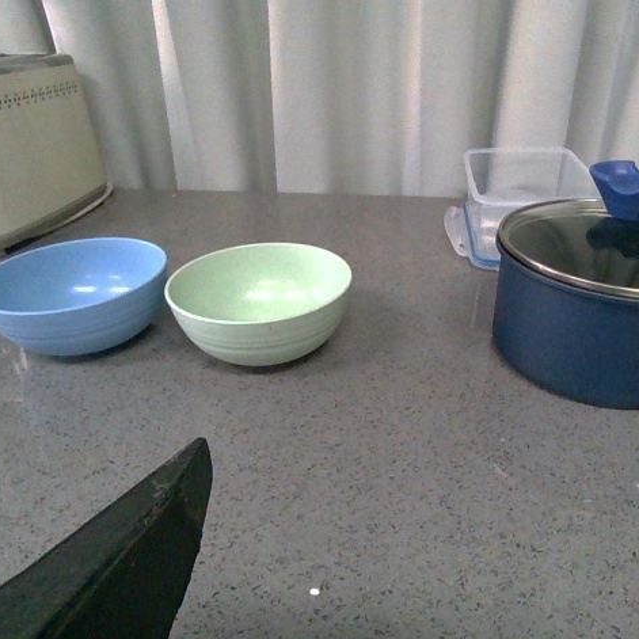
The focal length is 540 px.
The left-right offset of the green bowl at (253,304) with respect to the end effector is 4 in to the left.
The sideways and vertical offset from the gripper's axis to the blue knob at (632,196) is 6 in to the right and 1 in down.
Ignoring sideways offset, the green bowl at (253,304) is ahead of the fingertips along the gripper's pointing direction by 13 in.
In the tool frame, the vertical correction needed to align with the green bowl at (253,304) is 5 in down.
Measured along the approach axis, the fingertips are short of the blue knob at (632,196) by 10 in.
